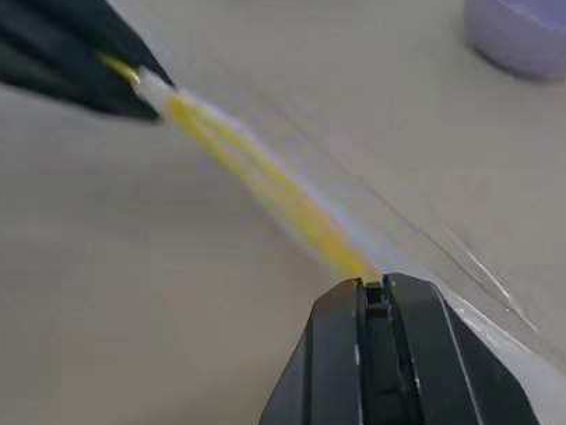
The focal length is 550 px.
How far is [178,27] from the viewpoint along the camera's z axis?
35.5cm

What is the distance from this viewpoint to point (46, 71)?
17.1 cm

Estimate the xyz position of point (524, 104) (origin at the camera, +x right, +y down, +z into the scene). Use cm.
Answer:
(19.8, -8.9, 44.2)

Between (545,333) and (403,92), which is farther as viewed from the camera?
(403,92)

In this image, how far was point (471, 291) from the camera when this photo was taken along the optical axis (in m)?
0.26

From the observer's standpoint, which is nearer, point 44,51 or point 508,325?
point 44,51

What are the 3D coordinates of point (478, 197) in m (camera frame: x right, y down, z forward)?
(0.116, -0.009, 0.320)

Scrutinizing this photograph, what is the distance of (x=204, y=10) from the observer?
38.4cm

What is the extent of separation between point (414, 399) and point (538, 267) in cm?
25.6

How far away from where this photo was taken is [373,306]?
7.9 cm

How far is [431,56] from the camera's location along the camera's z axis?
0.45m

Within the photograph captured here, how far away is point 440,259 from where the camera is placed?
269 millimetres

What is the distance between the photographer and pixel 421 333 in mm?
70

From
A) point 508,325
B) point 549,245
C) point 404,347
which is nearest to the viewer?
point 404,347

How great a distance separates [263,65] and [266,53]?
1.7 cm

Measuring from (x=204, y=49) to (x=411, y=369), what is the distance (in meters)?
0.31

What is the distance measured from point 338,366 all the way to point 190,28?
0.33 meters

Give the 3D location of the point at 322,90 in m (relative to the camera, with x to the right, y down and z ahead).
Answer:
(0.026, -0.077, 0.353)

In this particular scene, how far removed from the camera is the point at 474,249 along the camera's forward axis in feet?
0.93

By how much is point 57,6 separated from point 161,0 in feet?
0.73

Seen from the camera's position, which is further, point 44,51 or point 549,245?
point 549,245

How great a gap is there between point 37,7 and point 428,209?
0.675 feet

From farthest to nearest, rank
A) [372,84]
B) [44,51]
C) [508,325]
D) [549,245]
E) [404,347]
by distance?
[372,84], [549,245], [508,325], [44,51], [404,347]
